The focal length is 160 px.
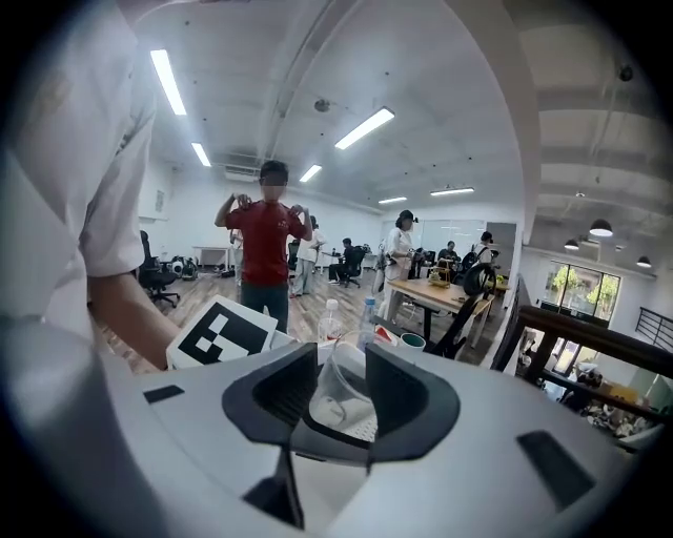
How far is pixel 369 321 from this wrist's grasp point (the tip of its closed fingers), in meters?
0.427

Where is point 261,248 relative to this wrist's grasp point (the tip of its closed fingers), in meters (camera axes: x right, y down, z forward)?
(-0.518, -0.176, 0.876)

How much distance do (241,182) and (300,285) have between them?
3.994 meters

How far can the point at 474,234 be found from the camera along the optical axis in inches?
150.40

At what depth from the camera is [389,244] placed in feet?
6.402

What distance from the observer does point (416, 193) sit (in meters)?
5.235

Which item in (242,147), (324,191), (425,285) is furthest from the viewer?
(324,191)

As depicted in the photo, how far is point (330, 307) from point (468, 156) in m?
4.711

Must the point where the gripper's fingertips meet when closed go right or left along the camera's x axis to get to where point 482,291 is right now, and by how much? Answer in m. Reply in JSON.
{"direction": "right", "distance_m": 0.694}

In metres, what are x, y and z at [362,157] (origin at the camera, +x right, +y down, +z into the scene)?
(0.598, -3.060, 3.882)

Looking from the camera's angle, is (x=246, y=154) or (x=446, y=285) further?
(x=246, y=154)

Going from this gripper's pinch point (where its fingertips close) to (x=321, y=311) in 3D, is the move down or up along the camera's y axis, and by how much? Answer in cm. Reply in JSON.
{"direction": "down", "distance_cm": 68.5}

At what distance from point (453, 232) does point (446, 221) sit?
1.520 ft

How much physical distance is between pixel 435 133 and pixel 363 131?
1.926 m

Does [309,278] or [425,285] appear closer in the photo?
[425,285]

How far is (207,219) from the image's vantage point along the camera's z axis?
3.956 metres

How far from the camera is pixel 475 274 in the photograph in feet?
2.145

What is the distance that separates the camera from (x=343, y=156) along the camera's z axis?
392.9 cm

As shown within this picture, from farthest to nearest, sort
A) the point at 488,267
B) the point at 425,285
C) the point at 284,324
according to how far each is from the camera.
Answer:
the point at 425,285 → the point at 284,324 → the point at 488,267

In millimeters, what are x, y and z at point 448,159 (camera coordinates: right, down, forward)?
(2720, -2729, 3097)

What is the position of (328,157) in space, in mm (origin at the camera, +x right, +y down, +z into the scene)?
(-349, -3167, 4031)

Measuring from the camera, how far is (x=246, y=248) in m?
0.984

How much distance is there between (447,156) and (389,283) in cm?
378.1

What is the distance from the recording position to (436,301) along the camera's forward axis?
1287mm

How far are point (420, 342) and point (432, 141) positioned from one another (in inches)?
163.36

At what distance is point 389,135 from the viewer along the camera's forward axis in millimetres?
2815

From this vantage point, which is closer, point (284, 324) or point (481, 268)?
point (481, 268)
